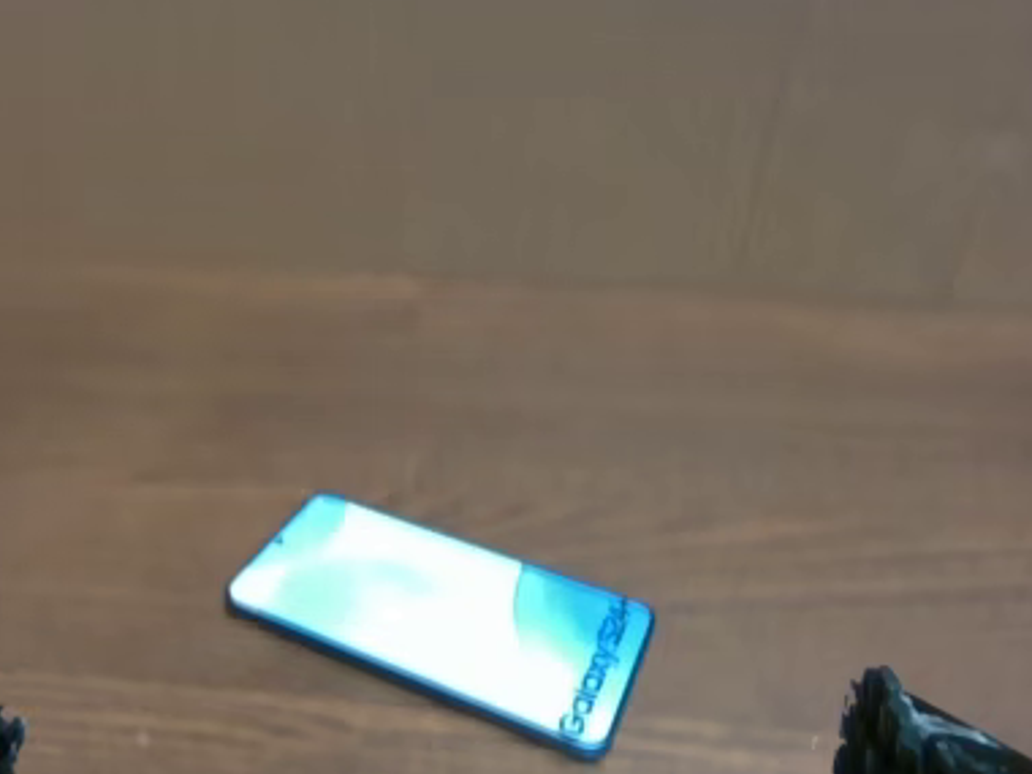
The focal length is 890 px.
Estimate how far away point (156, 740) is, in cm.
30.0
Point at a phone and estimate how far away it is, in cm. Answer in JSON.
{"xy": [482, 628], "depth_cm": 33.5}
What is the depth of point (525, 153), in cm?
57.5
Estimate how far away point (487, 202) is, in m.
0.593
